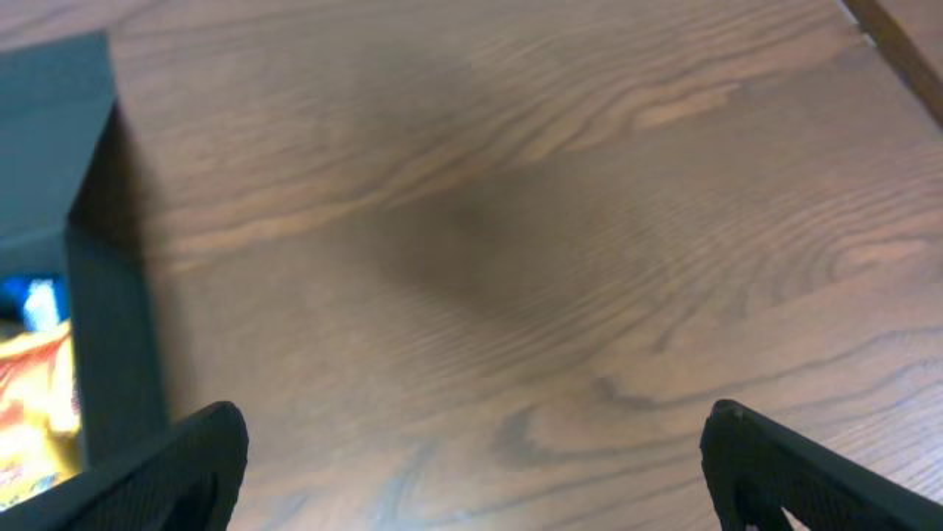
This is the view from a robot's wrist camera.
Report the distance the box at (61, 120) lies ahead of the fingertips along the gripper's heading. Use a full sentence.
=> Only counting the approach direction, the box is forward of the fingertip plane by 30.9 cm.
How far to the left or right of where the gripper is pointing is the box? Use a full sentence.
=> To line the gripper up with the box, it needs to move 32.0 cm to the left.
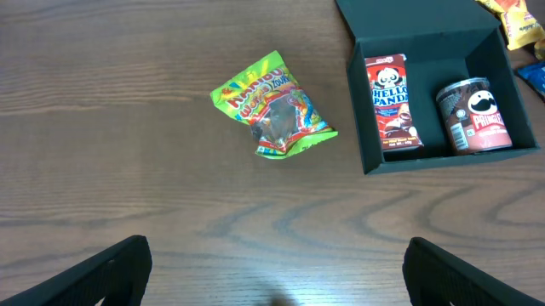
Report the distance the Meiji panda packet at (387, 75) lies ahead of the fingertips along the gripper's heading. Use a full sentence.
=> Only counting the approach direction, the Meiji panda packet at (387, 75) is forward of the fingertip plane by 33.7 cm.
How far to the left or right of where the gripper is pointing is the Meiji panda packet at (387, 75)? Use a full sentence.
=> To line the gripper up with the Meiji panda packet at (387, 75), it needs to move 16.2 cm to the right.
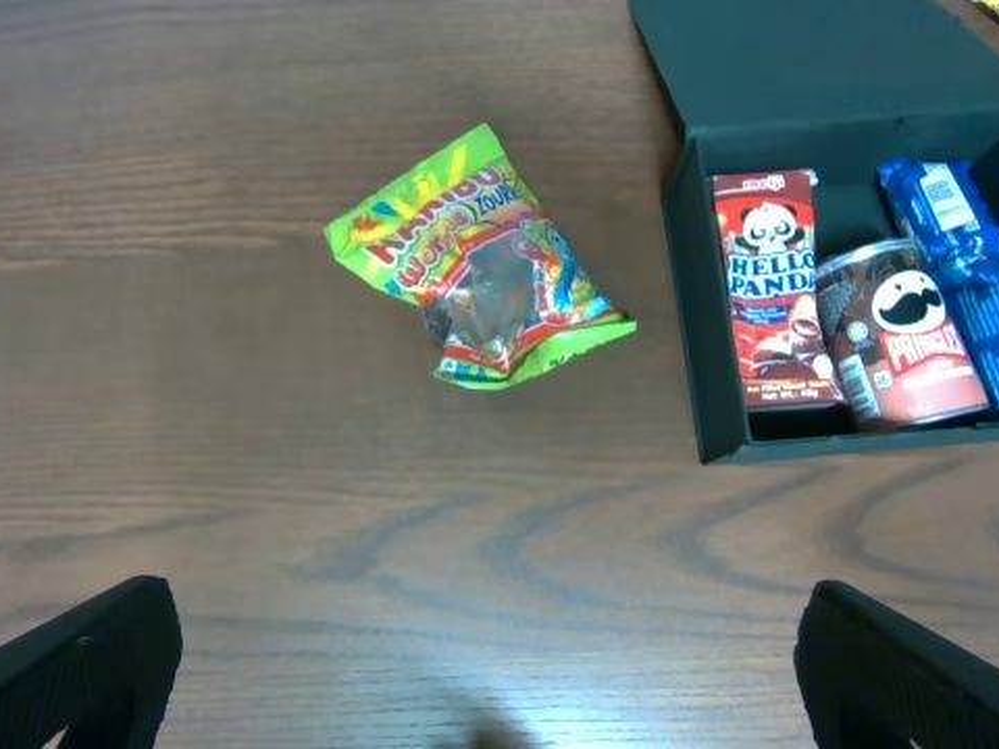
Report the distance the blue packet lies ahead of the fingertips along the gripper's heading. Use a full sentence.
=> Only counting the approach direction, the blue packet is forward of the fingertip plane by 33.1 cm.
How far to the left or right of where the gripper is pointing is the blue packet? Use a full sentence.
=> To line the gripper up with the blue packet, it needs to move 27.4 cm to the right.
